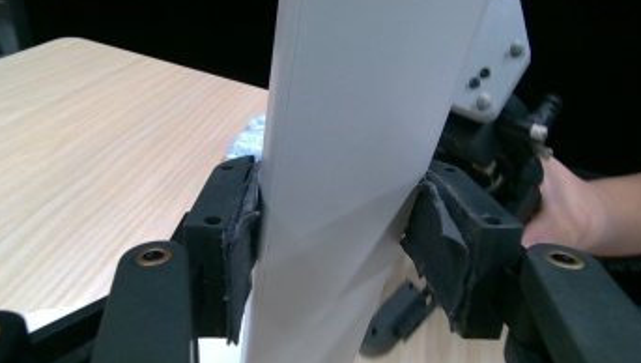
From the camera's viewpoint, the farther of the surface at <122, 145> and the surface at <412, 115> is the surface at <122, 145>.
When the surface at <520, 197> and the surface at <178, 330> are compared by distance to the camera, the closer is the surface at <178, 330>.
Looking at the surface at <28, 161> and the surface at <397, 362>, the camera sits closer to the surface at <397, 362>.
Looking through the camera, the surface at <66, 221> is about 11.3 inches away.
